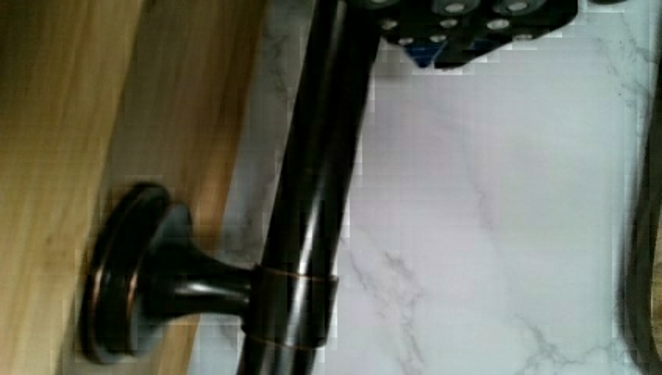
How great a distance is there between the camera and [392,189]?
0.233 m

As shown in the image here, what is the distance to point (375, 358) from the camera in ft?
0.746

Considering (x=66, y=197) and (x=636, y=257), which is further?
(x=636, y=257)

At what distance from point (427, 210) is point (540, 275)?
0.206ft

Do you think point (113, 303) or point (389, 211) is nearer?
point (113, 303)

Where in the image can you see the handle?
[313, 194]

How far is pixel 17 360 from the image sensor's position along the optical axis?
0.094 m

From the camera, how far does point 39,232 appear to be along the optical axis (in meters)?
0.093

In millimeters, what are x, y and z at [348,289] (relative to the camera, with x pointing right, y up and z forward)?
(5, -51, 229)

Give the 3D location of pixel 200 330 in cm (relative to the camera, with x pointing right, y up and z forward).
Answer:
(-6.5, -7.0, 22.9)

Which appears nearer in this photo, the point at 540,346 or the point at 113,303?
the point at 113,303

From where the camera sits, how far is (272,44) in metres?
0.234

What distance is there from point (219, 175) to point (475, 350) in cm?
14.4

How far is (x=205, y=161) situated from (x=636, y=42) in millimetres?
217

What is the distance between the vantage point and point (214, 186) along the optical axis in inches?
7.82

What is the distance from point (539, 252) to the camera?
233mm

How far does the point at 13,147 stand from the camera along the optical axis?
0.091 m

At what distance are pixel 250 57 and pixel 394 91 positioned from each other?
7.0 centimetres
